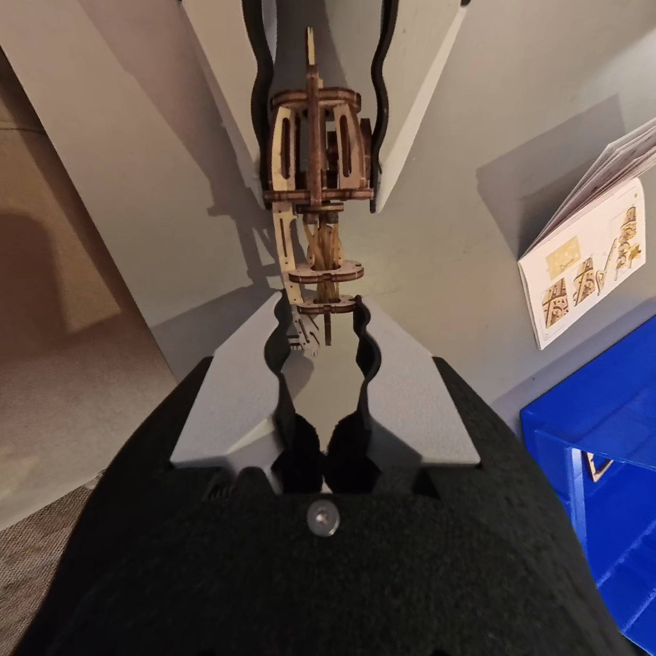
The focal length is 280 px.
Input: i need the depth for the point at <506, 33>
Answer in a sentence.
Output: In camera coordinates, the point at <506, 33> has a depth of 18.0 cm.
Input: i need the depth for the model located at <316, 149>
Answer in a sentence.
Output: In camera coordinates, the model located at <316, 149> has a depth of 9.7 cm.
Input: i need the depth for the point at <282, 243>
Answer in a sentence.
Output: In camera coordinates, the point at <282, 243> has a depth of 11.8 cm.
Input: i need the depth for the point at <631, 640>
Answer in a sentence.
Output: In camera coordinates, the point at <631, 640> has a depth of 24.0 cm.
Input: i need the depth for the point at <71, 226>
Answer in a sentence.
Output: In camera coordinates, the point at <71, 226> has a depth of 17.1 cm.
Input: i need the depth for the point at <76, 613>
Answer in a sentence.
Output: In camera coordinates, the point at <76, 613> has a depth of 4.1 cm.
